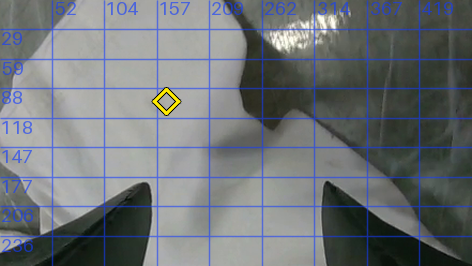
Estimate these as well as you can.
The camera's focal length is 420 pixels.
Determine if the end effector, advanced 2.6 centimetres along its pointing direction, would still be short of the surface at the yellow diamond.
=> yes
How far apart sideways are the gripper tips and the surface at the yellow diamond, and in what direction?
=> left 3.3 centimetres
